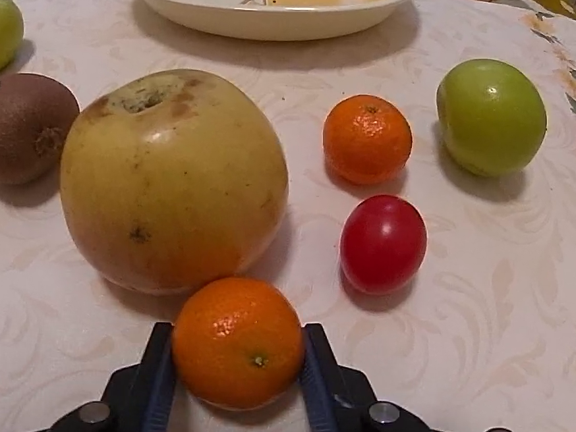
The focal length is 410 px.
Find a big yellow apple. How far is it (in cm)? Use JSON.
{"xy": [174, 187], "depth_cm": 9.7}
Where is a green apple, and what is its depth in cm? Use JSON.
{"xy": [489, 107], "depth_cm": 13.1}
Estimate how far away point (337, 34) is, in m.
0.197
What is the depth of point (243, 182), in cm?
10.3
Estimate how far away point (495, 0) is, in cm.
62.3
